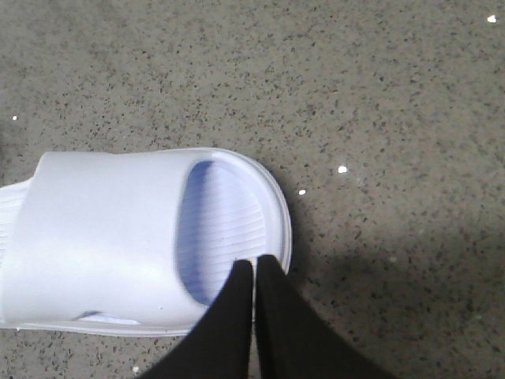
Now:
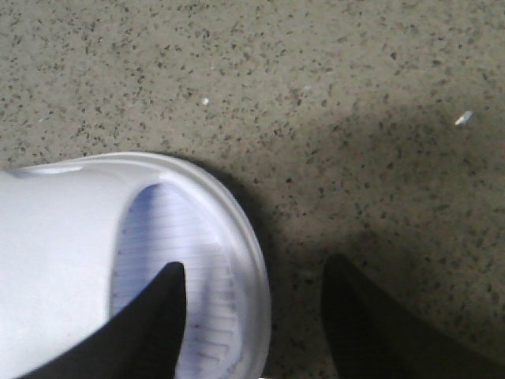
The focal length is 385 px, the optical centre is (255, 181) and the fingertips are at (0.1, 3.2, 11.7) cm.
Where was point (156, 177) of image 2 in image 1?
[210, 154]
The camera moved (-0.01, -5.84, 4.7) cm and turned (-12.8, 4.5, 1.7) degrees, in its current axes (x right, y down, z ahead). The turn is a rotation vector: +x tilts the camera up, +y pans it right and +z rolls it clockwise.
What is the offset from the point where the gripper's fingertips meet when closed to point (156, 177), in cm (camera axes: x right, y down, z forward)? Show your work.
Same point in image 1: (210, 154)
Lens distortion: small
Without the rotation = (210, 154) rotated by (12.8, -4.5, -1.7) degrees = (174, 66)
Shift in y = 66 - 177 = -111 px
Pixels from centre = 66 - 181 = -115 px
Depth = (focal length × move down - pixels from centre × move ahead) / shift = (385 × (-5.84) - (-115) × 4.7) / (-111) = (-2248.4 - (-540.5)) / (-111) = -1707.9 / (-111) = 15.4 cm
Right of the camera = (x - centre x) × depth / focal length = (156 - 255) × 15.4 / 385 = -4.0 cm
Down from the camera = (y - centre y) × depth / focal length = (177 - 181) × 15.4 / 385 = -0.2 cm
Offset = (right, down, depth) - fingertips = (-4.0, -0.2, 15.4) - (0.1, 3.2, 11.7) = (-4.1, -3.4, 3.7) cm
Between the fingers? no
